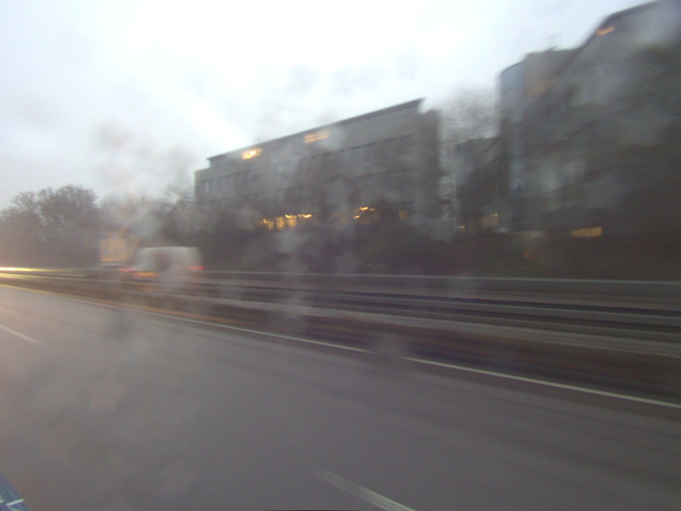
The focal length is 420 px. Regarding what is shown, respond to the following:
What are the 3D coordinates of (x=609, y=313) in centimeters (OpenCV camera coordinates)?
(361, 76, 593)

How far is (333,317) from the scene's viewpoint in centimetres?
1033

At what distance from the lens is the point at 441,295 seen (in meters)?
8.06

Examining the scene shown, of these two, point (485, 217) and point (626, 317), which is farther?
point (485, 217)

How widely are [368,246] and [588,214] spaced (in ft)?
47.4

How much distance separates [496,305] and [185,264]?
2249 cm

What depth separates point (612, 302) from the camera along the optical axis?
6360 millimetres

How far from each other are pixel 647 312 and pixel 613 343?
567 millimetres

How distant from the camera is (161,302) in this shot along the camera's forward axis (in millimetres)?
14194

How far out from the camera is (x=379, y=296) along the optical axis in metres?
9.19

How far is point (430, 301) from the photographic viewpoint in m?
7.63

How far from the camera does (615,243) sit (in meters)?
22.4

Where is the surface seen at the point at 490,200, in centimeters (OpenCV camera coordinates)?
(1027, -368, 2981)

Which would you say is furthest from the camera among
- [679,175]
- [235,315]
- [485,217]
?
[485,217]

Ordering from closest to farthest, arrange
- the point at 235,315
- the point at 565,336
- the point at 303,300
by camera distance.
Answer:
the point at 565,336 < the point at 303,300 < the point at 235,315

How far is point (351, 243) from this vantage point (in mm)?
40291

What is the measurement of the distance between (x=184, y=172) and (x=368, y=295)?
46.8 meters

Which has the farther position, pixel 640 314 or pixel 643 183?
pixel 643 183

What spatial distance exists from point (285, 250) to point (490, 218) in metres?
21.0

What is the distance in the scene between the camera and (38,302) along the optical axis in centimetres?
1612

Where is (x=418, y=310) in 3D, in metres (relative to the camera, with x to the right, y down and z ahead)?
(1.39, 0.97, 7.74)

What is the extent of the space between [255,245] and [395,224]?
1695 cm
